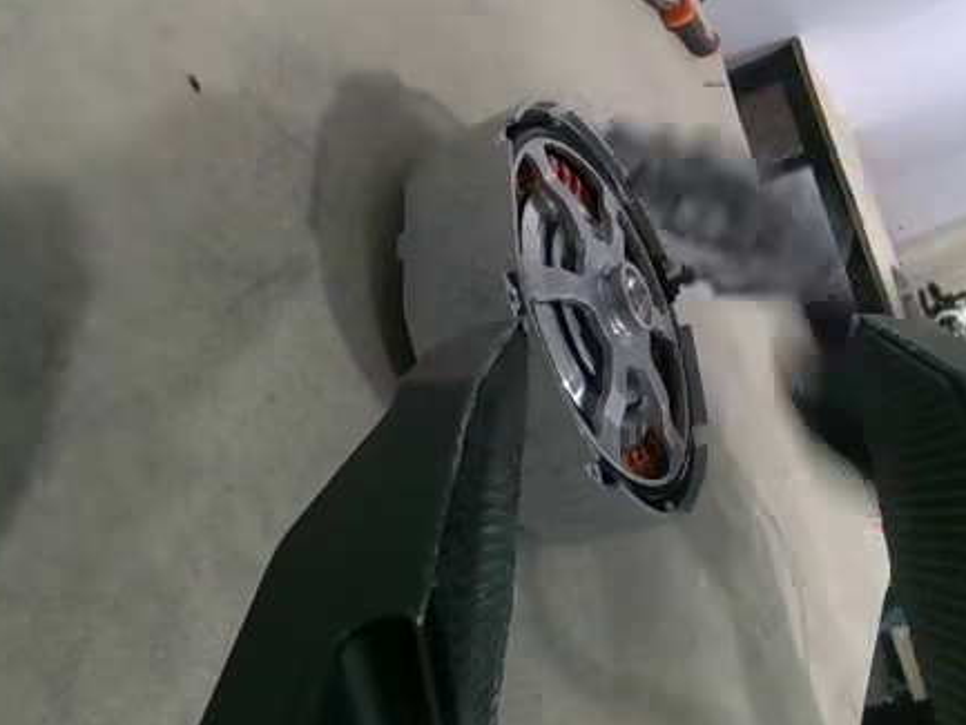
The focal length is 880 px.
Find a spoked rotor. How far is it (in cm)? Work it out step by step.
Location: (610, 315)
Opposite edges: (526, 137), (674, 479)
Size in pixels = sqrt((674 - 526)**2 + (479 - 137)**2) = 373 px
True size ~ 7.7 cm
Distance from the camera = focal length * true size / size in pixels = 880 * 7.7 / 373 = 18.2 cm
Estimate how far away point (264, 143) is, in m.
0.14
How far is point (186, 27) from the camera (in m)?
0.13
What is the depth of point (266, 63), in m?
0.14
